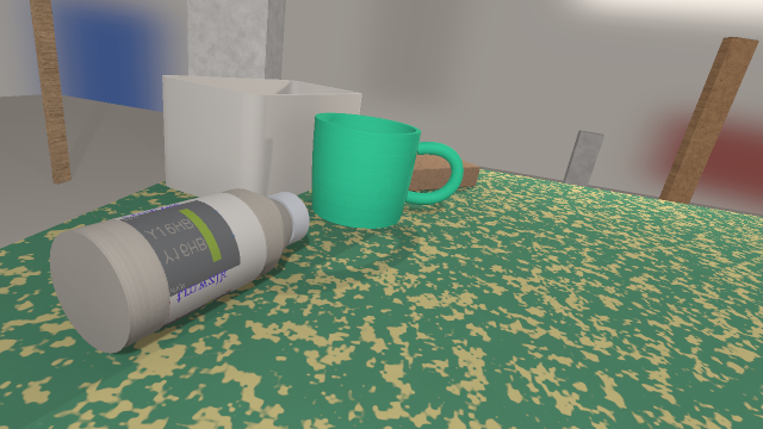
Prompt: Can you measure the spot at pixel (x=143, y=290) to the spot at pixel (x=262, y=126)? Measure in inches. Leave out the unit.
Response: 6.6

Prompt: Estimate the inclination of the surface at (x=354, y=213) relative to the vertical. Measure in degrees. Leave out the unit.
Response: 5

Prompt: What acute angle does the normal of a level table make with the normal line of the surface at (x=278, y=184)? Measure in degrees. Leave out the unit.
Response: 90

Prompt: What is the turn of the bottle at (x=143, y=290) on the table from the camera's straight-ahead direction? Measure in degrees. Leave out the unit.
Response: 24

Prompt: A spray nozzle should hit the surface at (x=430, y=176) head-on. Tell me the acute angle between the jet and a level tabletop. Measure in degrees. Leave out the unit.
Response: 0

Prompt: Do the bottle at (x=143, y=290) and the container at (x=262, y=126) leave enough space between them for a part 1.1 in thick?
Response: yes

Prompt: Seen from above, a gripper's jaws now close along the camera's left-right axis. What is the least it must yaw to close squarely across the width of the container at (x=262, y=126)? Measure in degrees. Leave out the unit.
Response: 19

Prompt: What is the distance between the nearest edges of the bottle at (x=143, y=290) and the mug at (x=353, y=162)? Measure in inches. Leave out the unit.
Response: 2.3

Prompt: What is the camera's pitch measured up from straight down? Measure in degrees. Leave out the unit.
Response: 70

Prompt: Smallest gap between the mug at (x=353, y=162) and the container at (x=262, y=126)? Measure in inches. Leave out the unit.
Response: 0.6

